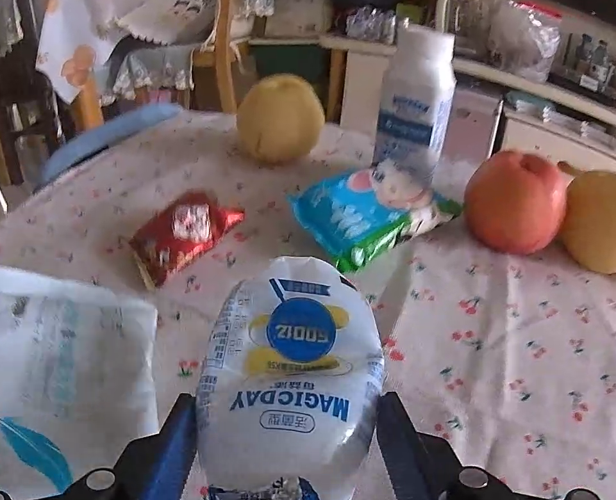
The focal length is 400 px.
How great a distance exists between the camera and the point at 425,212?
0.826 ft

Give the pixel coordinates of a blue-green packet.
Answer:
(367, 213)

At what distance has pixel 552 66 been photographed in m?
1.045

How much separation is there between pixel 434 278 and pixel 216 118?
1.146ft

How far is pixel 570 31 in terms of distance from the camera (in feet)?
3.426

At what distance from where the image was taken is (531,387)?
170 millimetres

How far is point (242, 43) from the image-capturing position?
1352 mm

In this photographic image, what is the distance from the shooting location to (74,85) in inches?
43.19

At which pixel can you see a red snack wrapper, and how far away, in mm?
[181, 239], 230 mm

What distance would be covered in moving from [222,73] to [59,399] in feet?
4.514

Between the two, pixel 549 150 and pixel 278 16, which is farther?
pixel 278 16

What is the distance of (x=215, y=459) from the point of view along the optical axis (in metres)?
0.093

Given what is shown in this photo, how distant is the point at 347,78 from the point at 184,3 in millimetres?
609

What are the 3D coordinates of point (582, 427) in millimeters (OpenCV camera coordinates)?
(141, 83, 148)

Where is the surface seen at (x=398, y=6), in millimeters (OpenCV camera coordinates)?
(324, -882, 1190)

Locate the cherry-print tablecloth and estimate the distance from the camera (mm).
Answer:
[579, 392], 166 mm

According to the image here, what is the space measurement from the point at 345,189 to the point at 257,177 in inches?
4.22

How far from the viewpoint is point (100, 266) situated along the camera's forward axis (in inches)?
9.24

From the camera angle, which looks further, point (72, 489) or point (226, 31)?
point (226, 31)

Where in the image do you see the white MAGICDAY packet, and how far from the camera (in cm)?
[290, 386], 10.0 cm

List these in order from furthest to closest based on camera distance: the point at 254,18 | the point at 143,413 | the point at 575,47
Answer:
the point at 254,18 → the point at 575,47 → the point at 143,413
